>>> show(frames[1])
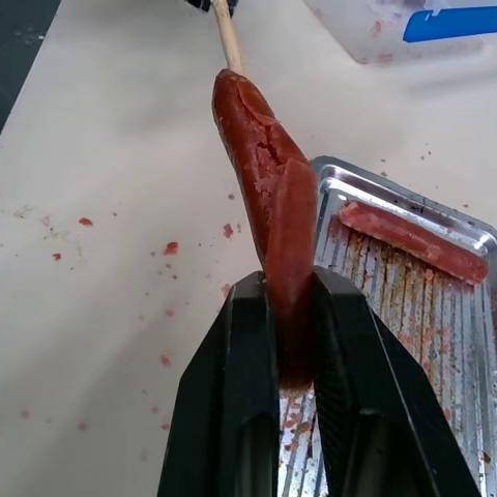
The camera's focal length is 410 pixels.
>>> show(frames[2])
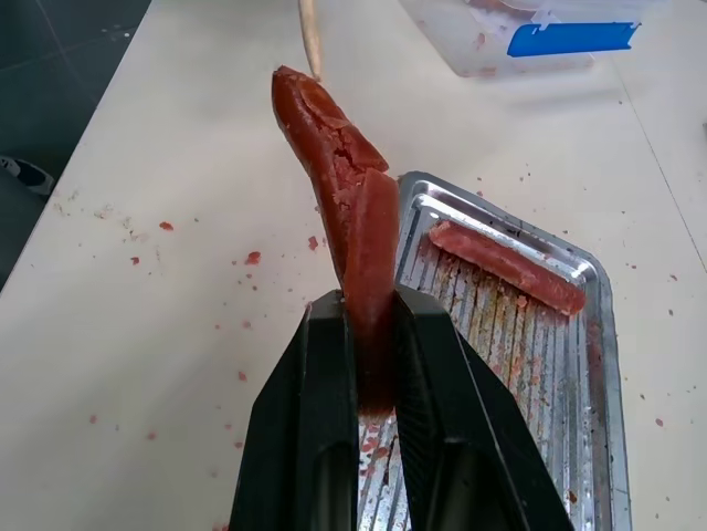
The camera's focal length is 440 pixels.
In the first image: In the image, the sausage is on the right.
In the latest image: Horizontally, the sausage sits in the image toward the right.
